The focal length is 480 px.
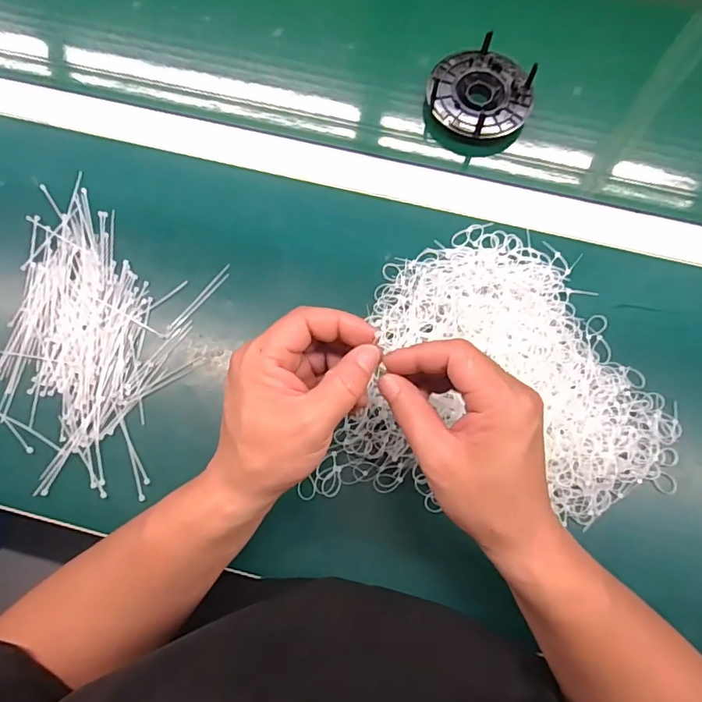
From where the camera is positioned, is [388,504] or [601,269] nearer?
[388,504]

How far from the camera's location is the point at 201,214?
0.464m

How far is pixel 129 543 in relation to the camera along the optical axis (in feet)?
0.977

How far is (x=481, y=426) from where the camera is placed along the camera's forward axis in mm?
257

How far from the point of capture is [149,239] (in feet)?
1.473

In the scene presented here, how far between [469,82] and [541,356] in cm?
28.5

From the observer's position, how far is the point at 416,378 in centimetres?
30.3

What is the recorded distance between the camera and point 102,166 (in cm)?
47.3

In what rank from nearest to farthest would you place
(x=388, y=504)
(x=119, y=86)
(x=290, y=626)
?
(x=290, y=626)
(x=388, y=504)
(x=119, y=86)

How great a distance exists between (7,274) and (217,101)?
25.9 cm

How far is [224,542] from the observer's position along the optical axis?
297mm

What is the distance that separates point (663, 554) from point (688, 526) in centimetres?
3.1

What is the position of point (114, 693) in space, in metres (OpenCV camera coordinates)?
(-0.115, 0.166, 0.234)

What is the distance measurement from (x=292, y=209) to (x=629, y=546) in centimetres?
40.8

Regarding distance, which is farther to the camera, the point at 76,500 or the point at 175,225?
the point at 175,225

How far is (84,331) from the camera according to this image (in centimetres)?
41.8

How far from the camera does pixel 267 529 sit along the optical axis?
379mm

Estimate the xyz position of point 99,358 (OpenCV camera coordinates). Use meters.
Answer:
(-0.216, 0.006, 0.415)

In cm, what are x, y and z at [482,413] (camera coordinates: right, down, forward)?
(7.0, 3.3, 25.7)

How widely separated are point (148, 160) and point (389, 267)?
26.7 centimetres

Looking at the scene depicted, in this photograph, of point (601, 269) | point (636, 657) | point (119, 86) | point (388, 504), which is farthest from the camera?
point (119, 86)

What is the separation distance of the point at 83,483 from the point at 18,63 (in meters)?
0.447

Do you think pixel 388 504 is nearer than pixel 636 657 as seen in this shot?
No
